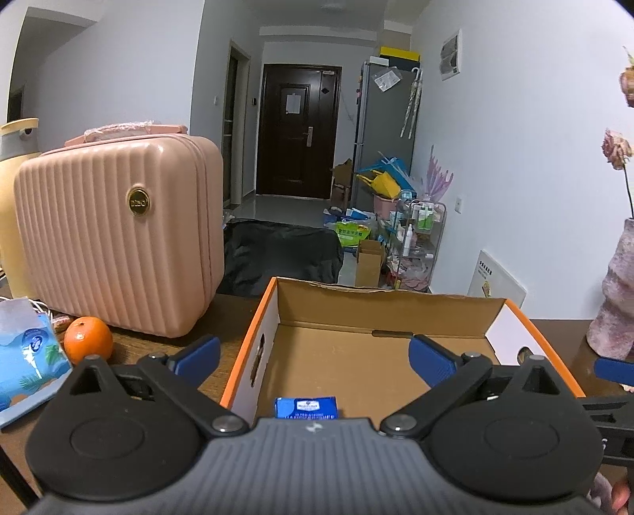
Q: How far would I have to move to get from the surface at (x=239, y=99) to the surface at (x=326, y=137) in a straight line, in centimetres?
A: Just about 148.8 centimetres.
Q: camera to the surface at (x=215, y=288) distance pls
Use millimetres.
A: Roughly 385 millimetres from the viewpoint.
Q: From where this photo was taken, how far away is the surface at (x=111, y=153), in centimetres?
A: Around 23.0 centimetres.
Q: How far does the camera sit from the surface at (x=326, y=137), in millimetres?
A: The depth is 4292 millimetres.
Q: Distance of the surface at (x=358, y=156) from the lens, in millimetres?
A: Looks like 2699 millimetres.
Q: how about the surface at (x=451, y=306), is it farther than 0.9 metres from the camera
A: no
